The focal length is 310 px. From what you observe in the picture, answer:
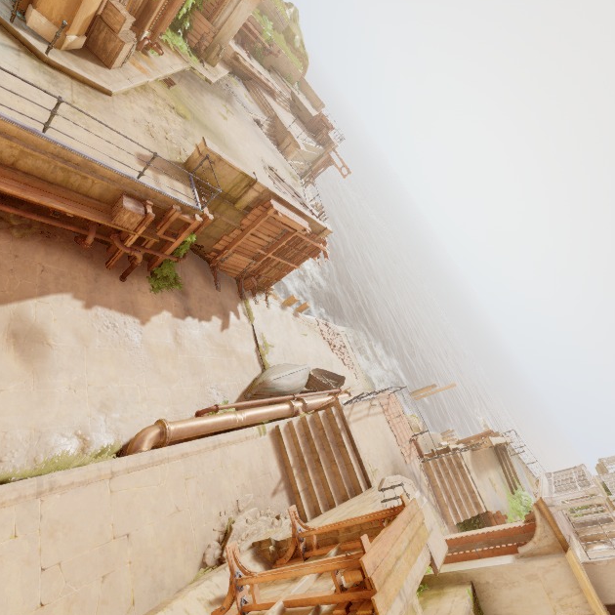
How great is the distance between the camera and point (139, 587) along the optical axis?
227 inches

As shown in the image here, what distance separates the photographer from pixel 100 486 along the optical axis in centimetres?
607

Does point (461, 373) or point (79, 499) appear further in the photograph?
point (461, 373)

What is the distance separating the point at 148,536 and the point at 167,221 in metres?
7.91

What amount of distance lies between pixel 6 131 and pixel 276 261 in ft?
38.2

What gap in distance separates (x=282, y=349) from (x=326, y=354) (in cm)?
704

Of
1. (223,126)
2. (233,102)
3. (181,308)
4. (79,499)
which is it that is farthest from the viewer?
(233,102)

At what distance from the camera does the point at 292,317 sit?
2114cm

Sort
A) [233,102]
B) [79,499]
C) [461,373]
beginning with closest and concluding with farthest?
[79,499]
[233,102]
[461,373]

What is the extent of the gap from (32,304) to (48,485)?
14.6 feet

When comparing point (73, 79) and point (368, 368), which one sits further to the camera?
point (368, 368)

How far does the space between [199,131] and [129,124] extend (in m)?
4.19

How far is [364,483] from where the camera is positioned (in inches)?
420

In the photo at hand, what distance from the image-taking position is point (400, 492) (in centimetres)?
1156

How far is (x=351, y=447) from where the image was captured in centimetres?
1120

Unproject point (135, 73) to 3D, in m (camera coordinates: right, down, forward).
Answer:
(-6.11, -8.29, 11.05)

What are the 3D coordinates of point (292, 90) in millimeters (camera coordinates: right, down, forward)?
(-1422, -20391, 29301)

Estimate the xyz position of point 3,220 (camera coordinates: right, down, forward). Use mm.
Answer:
(-7313, -2103, 7488)

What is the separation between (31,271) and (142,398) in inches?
171

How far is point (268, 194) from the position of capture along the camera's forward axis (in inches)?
511

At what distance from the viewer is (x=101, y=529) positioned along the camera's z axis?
5.75 meters

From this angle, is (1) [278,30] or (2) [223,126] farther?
(1) [278,30]

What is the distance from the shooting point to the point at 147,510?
255 inches
